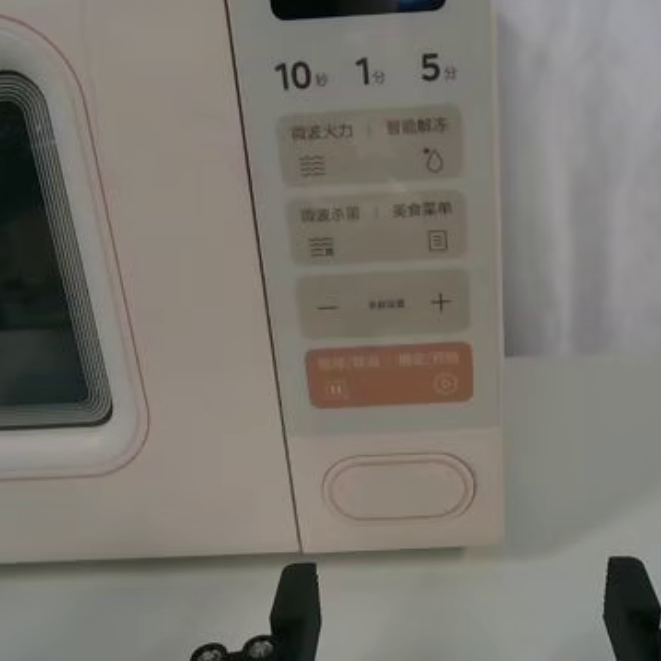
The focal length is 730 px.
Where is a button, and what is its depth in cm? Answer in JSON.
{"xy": [415, 485], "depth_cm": 27.1}
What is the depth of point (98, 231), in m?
0.24
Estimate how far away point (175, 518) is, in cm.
27.9
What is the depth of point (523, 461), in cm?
36.6
